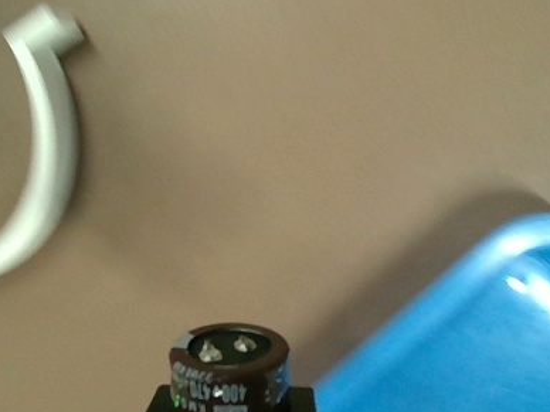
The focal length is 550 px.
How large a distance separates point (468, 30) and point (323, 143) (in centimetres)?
8.4

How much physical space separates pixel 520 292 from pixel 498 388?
0.052 meters

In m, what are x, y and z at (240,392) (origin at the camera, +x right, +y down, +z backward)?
(-0.008, 0.043, -0.124)

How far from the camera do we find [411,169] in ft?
0.884

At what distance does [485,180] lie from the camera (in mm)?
268

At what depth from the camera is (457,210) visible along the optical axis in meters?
0.271

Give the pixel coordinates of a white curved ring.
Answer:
(55, 153)

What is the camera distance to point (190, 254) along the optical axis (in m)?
0.284

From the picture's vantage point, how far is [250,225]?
0.918 ft

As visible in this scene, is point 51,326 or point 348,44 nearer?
point 348,44

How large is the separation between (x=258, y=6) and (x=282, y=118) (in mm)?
53

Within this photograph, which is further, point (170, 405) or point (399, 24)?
point (399, 24)

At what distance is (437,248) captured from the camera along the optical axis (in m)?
0.274

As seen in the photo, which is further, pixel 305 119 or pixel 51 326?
pixel 51 326

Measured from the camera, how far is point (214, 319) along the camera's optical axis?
0.289 m

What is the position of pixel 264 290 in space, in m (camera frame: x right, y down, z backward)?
(-0.006, 0.044, -0.284)

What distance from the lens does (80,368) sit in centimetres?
30.0

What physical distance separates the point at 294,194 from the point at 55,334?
0.501ft
